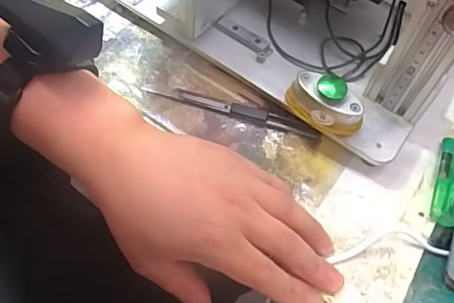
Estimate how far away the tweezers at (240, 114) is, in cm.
40.2
